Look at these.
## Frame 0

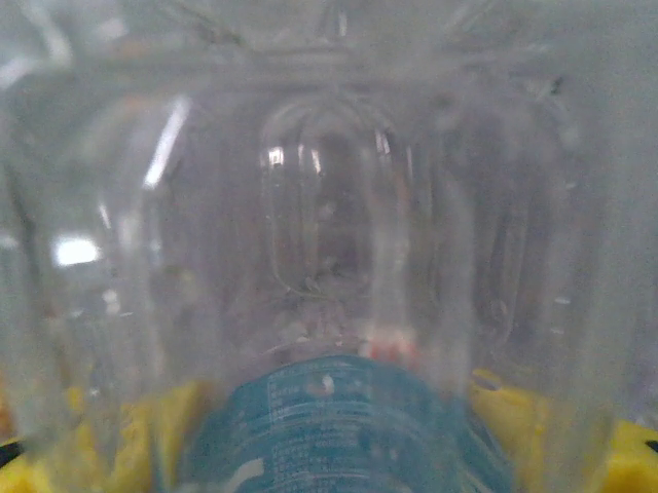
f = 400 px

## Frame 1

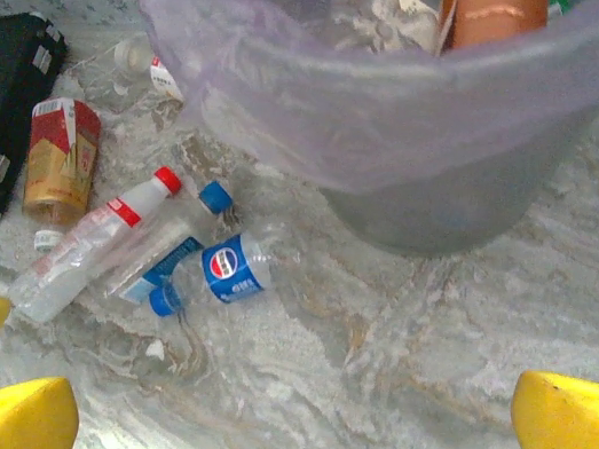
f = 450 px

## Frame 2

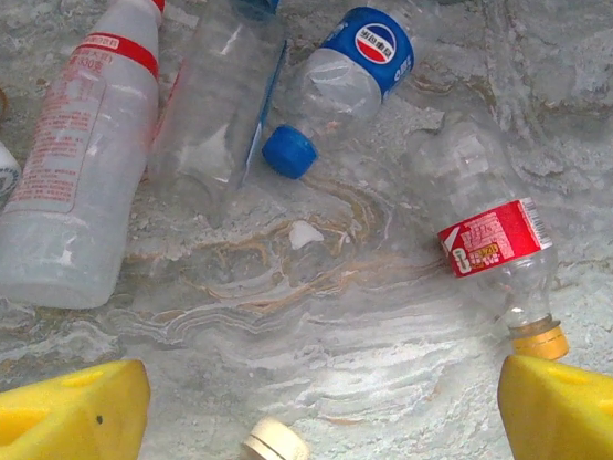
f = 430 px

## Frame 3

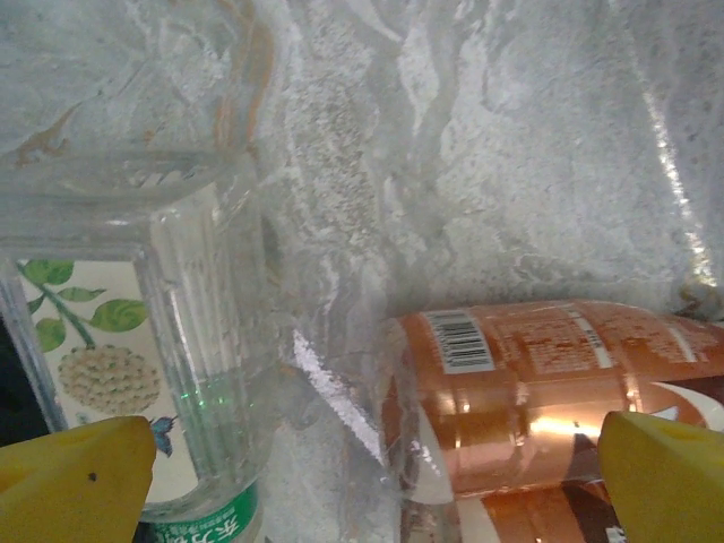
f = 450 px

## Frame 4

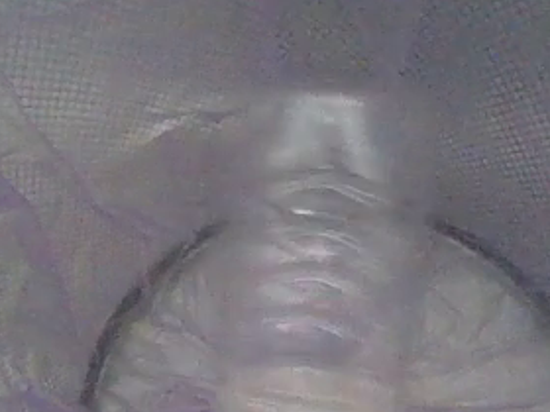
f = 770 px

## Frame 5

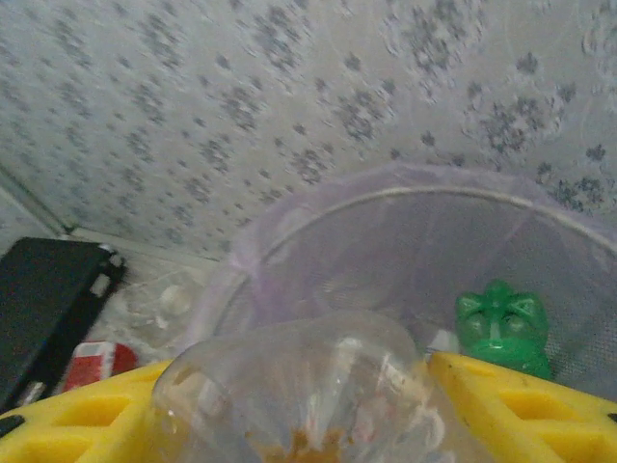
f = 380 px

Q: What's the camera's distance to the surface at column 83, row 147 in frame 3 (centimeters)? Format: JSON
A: {"result_cm": 15.0}
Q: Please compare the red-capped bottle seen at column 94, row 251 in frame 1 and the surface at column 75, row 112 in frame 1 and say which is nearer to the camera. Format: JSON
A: {"result": "red-capped bottle seen at column 94, row 251 in frame 1"}
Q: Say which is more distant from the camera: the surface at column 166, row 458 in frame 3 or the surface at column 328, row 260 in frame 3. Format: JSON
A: {"result": "surface at column 328, row 260 in frame 3"}
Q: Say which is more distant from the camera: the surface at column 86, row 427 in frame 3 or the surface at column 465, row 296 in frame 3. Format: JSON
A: {"result": "surface at column 465, row 296 in frame 3"}
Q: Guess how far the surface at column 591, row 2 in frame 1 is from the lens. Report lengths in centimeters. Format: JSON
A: {"result_cm": 16.1}
